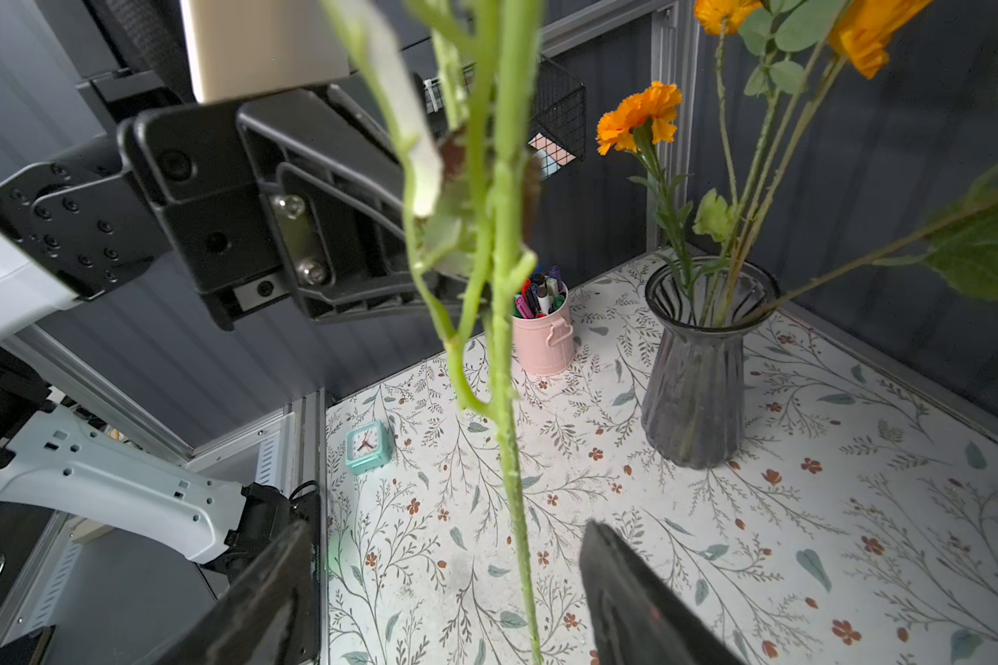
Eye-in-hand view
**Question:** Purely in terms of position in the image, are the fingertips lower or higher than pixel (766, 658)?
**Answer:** higher

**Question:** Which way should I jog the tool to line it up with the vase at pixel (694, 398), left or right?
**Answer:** right

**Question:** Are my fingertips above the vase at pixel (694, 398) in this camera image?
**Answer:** no

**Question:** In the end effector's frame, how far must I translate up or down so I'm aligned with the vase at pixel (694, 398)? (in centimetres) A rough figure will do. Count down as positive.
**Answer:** 13

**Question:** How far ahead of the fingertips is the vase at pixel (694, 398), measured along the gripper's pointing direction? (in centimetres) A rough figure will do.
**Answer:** 24

